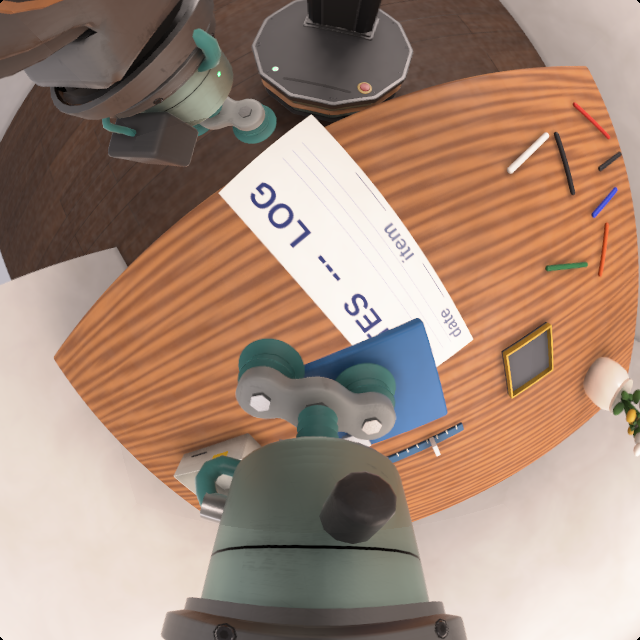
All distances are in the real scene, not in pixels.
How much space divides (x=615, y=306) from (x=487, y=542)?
43.42 inches

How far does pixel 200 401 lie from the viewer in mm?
496

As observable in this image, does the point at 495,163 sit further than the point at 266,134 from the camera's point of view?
Yes

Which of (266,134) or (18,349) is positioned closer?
(266,134)

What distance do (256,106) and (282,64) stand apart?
2.843ft

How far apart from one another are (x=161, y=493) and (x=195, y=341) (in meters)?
0.760

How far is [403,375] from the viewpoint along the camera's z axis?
133mm

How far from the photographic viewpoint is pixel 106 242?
106.9 centimetres

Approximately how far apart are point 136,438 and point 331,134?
2.619 ft

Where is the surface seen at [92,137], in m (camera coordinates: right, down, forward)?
(-1.214, -0.974, 0.843)

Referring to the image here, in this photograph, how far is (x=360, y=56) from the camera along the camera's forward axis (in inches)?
23.62

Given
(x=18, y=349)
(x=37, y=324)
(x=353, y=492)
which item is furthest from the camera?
(x=37, y=324)

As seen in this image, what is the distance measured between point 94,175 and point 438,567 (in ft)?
8.404

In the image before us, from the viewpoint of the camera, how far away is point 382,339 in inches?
4.98

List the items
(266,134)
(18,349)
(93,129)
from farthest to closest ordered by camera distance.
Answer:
(93,129)
(18,349)
(266,134)

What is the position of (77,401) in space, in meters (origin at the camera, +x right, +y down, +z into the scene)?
(-0.801, 0.269, 0.615)

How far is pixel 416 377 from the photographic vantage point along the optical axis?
0.134 metres

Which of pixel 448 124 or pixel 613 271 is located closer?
pixel 448 124

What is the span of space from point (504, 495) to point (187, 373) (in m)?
1.455

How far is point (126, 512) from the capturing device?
0.562m

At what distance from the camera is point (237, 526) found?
1.69 inches

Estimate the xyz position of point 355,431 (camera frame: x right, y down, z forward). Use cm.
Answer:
(1.6, 4.9, 11.2)

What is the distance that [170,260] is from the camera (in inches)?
15.43
